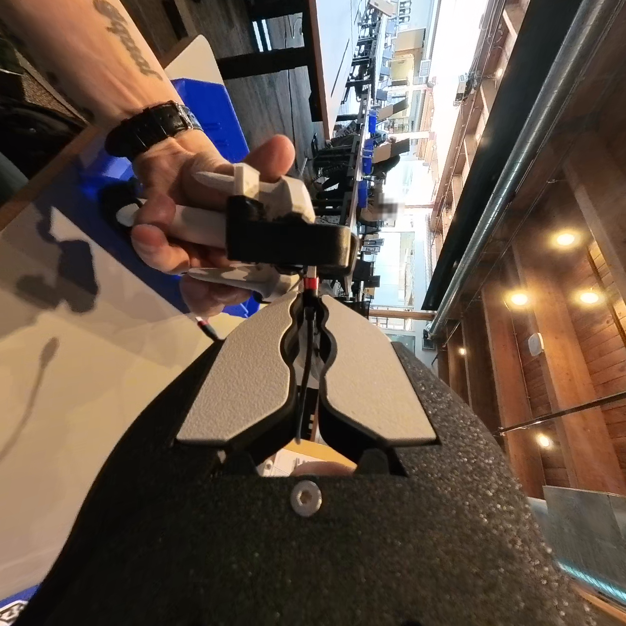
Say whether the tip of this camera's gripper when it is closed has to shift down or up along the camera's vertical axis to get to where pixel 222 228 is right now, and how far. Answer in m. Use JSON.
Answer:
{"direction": "up", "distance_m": 0.051}

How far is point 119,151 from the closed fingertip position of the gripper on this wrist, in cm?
21.1

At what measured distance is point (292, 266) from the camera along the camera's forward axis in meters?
0.14

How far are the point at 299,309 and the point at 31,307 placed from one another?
0.969 feet

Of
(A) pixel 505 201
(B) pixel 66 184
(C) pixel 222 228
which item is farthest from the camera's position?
(A) pixel 505 201

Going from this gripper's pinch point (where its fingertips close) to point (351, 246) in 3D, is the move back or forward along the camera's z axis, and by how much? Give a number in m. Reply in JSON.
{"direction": "forward", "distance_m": 0.097}

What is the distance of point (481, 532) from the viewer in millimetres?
46

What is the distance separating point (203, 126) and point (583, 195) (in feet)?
12.71

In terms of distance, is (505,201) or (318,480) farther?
(505,201)

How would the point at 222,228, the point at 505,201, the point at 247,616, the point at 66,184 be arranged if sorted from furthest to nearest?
the point at 505,201 → the point at 66,184 → the point at 222,228 → the point at 247,616

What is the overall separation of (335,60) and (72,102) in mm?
1997

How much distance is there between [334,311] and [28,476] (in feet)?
1.20

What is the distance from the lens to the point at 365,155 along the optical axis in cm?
356.8

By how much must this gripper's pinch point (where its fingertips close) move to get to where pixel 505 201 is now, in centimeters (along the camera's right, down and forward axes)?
(283.3, -163.6, 371.1)

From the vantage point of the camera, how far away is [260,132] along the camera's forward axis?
7.498ft

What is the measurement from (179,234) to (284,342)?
0.457 feet

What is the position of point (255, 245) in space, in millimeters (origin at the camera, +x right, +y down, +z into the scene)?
(-29, -34, 131)

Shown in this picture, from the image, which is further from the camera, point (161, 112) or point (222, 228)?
point (161, 112)

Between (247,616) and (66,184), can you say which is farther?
(66,184)

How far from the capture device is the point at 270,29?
2.33m

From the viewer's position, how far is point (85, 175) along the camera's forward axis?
10.46 inches

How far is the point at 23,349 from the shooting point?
250 millimetres

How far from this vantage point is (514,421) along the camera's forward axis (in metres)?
3.84

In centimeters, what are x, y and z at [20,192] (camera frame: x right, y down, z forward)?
(-27.9, -11.5, 25.1)

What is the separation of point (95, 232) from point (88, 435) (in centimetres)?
24.1

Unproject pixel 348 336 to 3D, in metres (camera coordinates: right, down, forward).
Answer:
(0.013, 0.009, 0.097)

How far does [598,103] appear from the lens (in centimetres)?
290.2
